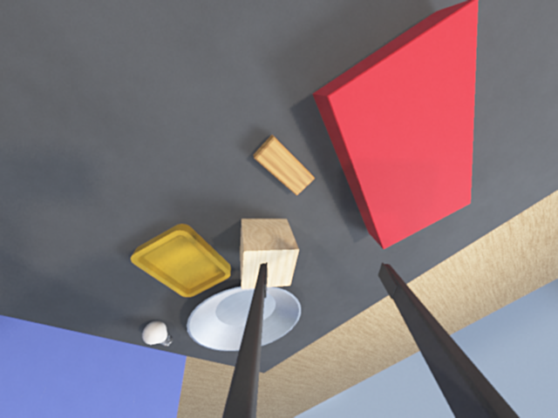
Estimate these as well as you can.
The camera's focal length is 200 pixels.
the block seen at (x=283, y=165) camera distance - 7.5 inches
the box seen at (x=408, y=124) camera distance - 6.7 inches
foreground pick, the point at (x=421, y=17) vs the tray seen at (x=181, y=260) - the point at (x=421, y=17)
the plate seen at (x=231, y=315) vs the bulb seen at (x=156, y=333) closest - the bulb
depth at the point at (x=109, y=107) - 6.0 inches
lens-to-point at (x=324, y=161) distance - 8.3 inches
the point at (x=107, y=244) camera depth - 8.3 inches
